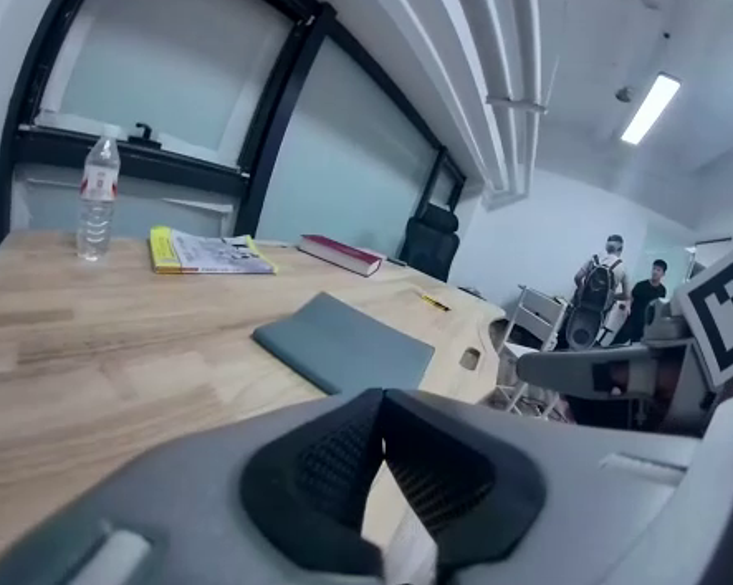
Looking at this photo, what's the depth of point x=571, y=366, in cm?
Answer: I'd say 14.5 cm.
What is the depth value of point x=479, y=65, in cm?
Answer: Close to 106.5 cm.
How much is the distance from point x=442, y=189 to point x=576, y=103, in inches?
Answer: The distance is about 106.2 in.
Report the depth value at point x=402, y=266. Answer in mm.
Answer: Close to 1227 mm.
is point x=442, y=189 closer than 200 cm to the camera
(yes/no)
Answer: no
